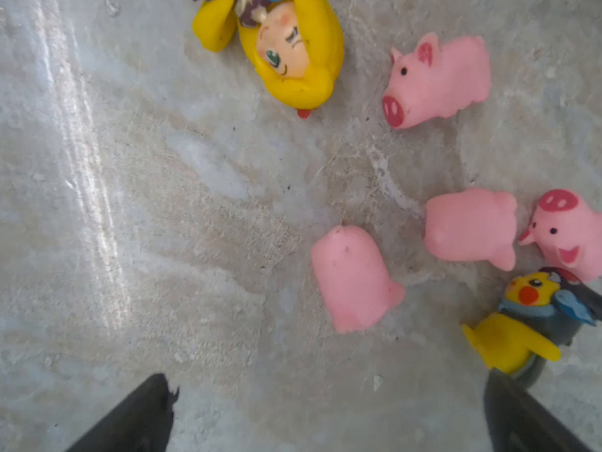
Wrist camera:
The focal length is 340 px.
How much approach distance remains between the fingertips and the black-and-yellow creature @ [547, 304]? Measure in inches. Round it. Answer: 2 inches
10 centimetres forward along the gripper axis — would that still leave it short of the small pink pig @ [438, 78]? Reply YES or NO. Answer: NO
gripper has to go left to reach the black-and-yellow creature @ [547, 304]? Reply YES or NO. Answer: NO
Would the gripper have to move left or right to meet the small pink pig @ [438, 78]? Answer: right
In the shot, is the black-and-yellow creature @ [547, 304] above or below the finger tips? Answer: above
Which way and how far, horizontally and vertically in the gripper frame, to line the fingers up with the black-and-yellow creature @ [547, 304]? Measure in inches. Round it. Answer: right 4 inches, down 1 inch
